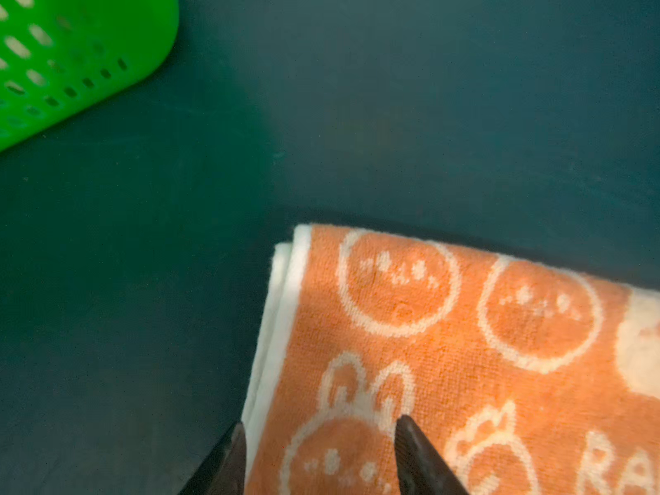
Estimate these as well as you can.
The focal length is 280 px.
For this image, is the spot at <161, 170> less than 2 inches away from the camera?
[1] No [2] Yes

1

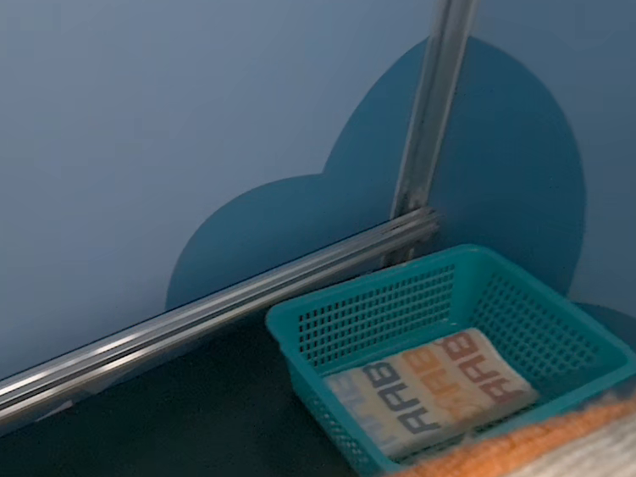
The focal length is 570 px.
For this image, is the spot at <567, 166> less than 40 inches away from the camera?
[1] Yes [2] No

1

